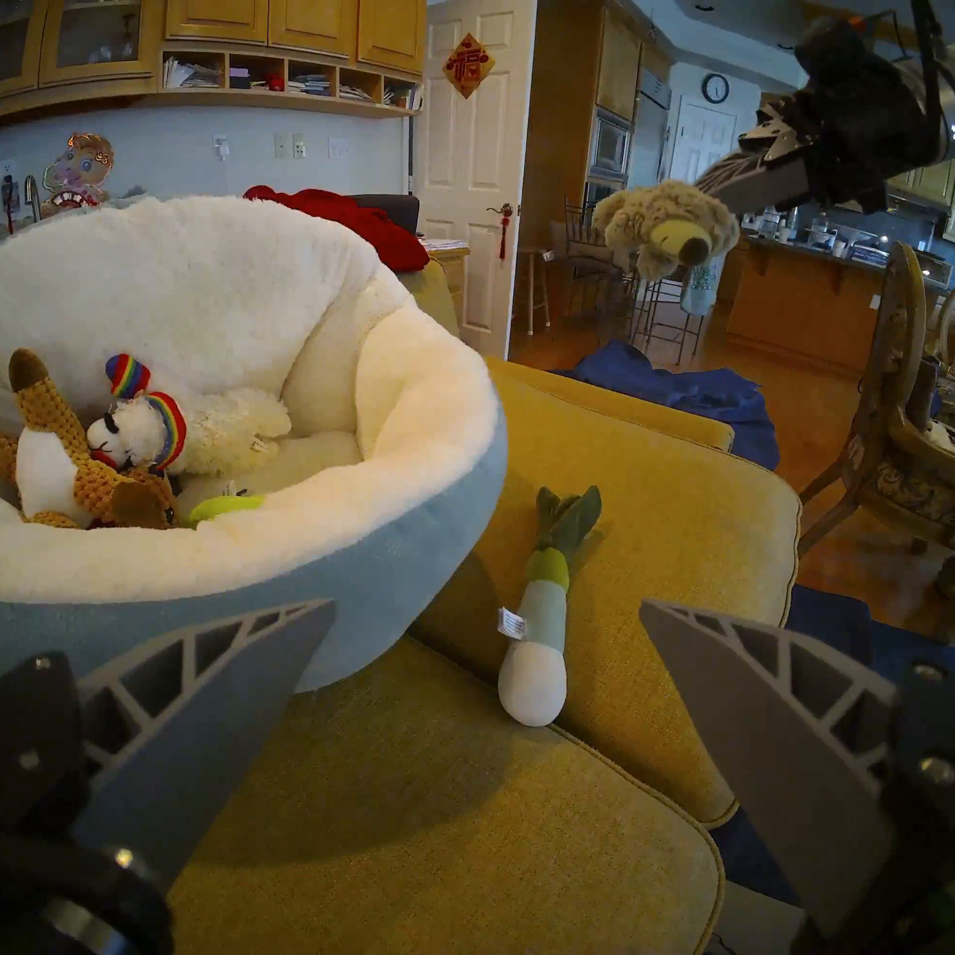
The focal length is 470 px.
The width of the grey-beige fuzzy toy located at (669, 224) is 7.7 cm.
